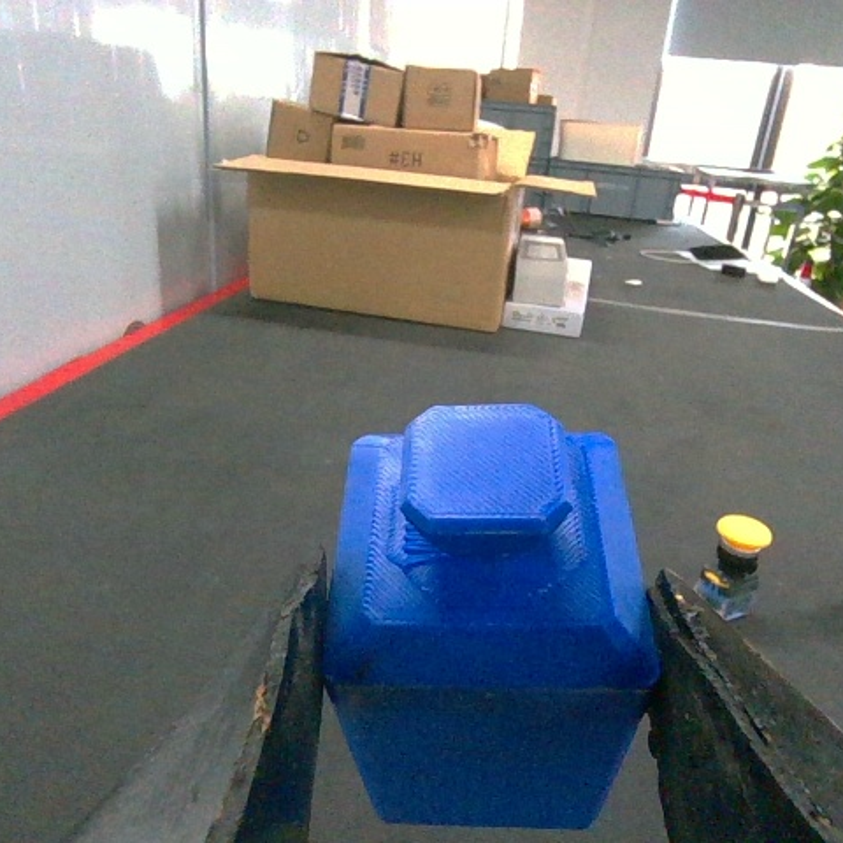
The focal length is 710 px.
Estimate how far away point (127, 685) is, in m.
0.456
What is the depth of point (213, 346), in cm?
106.1
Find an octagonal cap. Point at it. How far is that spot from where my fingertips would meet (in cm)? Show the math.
Where the fingertips would meet: pixel (489, 597), depth ≈ 10.0 cm
Octagonal cap: pixel (483, 464), depth ≈ 8.7 cm
Ahead = object depth - fingertip depth = 8.7 - 10.0 = -1.3 cm
Right of the fingertips ≈ -0.2 cm
Down from the fingertips ≈ -1.9 cm
Straight-line distance = √(ahead² + right² + down²) = √((-1.3)² + (-0.2)² + (-1.9)²) = 2.3 cm
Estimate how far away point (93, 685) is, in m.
0.454
